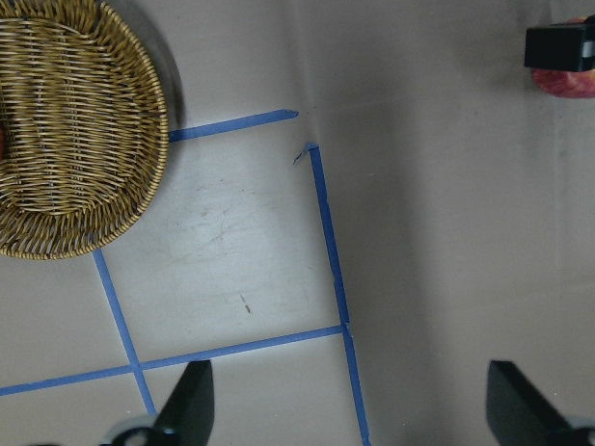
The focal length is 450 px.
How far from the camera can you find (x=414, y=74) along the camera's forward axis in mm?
416

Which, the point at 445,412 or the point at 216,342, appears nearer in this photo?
the point at 216,342

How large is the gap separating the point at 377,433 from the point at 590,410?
25.7 cm

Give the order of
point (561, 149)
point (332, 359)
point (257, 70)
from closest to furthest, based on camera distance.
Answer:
point (257, 70) < point (561, 149) < point (332, 359)

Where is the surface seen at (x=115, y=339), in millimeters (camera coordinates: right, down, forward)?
(-195, 125, 479)

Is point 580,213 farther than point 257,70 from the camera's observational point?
Yes

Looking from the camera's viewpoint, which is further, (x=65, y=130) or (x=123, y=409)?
(x=123, y=409)

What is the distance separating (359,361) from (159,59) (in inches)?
14.57

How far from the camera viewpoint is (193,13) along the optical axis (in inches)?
15.63

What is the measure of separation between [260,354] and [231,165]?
20.8 cm

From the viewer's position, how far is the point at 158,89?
38.4 cm

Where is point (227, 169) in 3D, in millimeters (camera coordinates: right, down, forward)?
(-68, -52, 434)

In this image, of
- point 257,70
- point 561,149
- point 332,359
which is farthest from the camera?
point 332,359

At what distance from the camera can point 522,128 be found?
0.43 m

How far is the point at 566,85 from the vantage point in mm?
369

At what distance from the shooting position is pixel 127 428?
511 millimetres

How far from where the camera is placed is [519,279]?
47.4cm

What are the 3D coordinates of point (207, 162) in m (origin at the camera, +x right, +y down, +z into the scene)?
(-0.086, -0.059, 0.432)

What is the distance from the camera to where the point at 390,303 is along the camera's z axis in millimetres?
477

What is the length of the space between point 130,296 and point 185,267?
6.7 cm

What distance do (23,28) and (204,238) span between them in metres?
0.24

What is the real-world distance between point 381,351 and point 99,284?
30.8 cm

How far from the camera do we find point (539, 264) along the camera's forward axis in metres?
0.47
